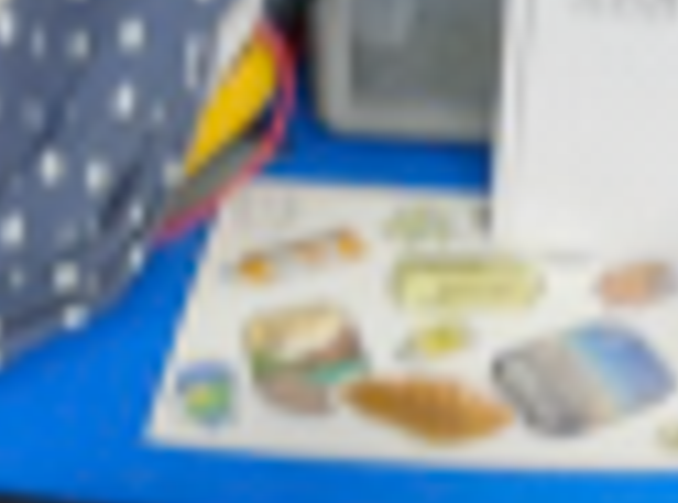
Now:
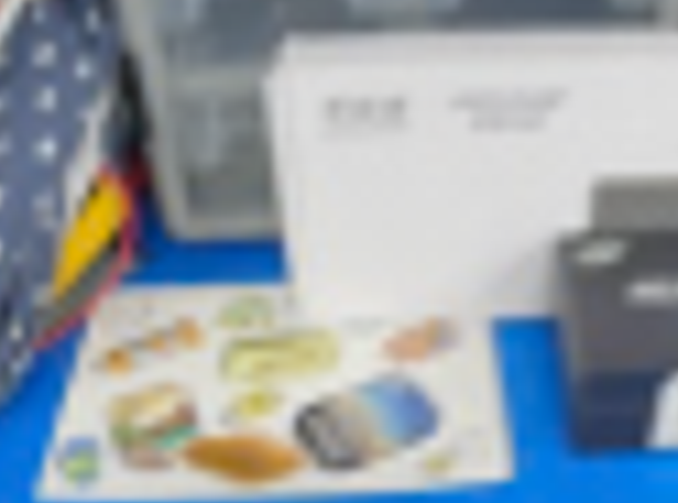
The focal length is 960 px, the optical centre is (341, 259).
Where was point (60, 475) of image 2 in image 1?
[178, 409]
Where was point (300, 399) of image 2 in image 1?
[496, 340]
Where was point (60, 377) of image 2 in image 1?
[180, 281]
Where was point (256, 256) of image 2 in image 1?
[431, 161]
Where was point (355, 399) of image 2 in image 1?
[566, 347]
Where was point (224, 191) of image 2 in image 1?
[395, 78]
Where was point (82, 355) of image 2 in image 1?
[209, 257]
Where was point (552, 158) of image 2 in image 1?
out of view
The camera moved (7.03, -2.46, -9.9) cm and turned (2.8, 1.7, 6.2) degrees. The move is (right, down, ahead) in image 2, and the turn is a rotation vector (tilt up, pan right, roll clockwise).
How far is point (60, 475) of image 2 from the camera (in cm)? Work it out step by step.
In image 1: (178, 409)
Lens distortion: too large to triangulate
Depth ≈ 42.5 cm
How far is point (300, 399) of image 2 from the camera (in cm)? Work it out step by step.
In image 1: (496, 340)
Lens distortion: small
Corrected for the turn = (496, 340) rotated by (-2.8, -1.7, -6.2) degrees = (478, 371)
Parallax in x = 478 - 300 = 178 px
Pixels from centre = 478 - 341 = 137 px
Depth = (focal length × move right - pixels from centre × move ahead) / parallax = (960 × 7.03 - 137 × (-9.9)) / 178 = (6748.8 - (-1356.3)) / 178 = 8105.1 / 178 = 45.5 cm
